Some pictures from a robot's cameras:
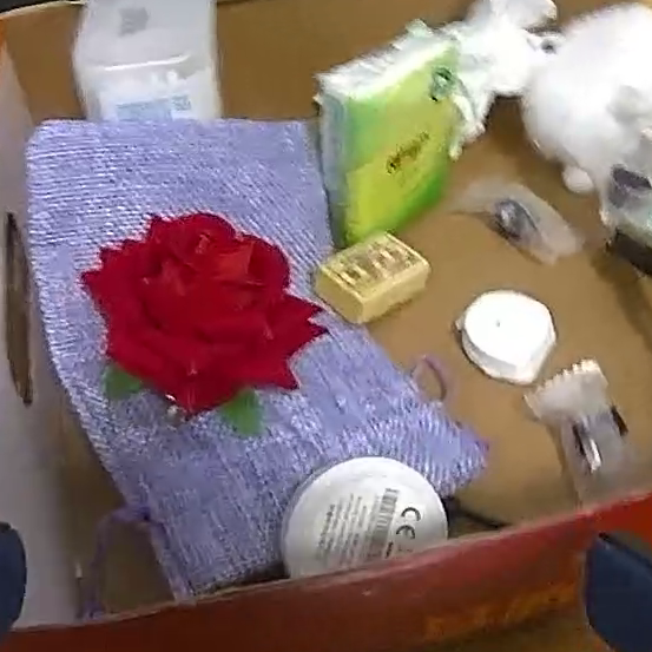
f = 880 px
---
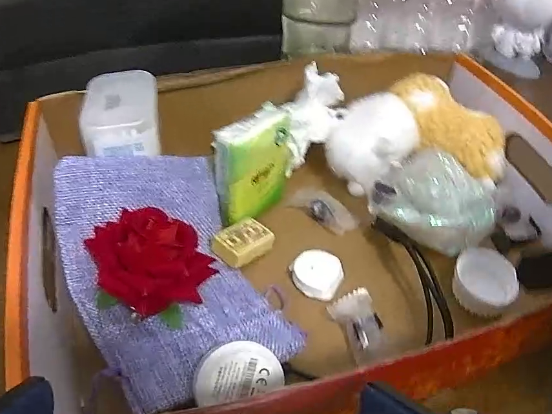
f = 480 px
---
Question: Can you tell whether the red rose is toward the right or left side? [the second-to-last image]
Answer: Left.

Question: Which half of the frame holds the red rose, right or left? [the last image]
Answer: Left.

